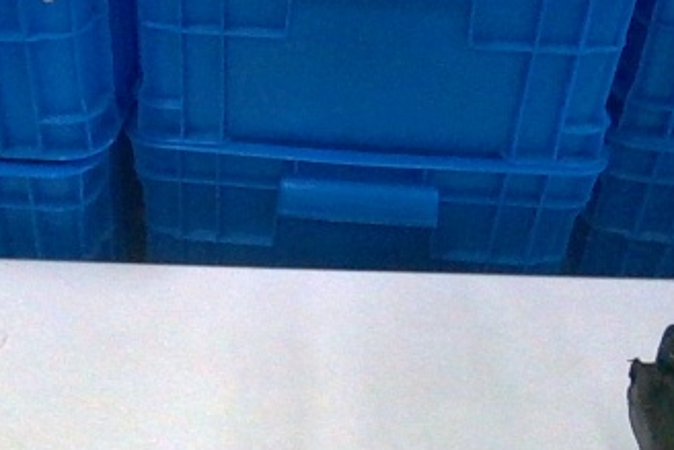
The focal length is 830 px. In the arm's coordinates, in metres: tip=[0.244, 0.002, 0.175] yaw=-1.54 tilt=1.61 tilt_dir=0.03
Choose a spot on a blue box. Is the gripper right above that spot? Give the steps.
Blue box: pixel (405, 25)
Where the gripper would land: below the image
Error right in the image ≈ 0.093 m
Error up in the image ≈ 0.392 m
Image right, in the arm's axes = (cos(yaw), sin(yaw)) = (cos(-1.54), sin(-1.54)) = (0.031, -1.000)
Image up, in the arm's axes = (-sin(yaw), cos(yaw)) = (1.000, 0.031)
Move = error right · image right + error up · image up = 0.093 · (0.031, -1.000) + 0.392 · (1.000, 0.031) = (0.395, -0.081) m
Target = tip + move = (0.244, 0.002) + (0.395, -0.081) = (0.639, -0.079) m
Length of the move = √(0.395² + (-0.081)²) = 0.403 m
Lined up (within 0.02 m)? 0.403 ≥ 0.02, so no
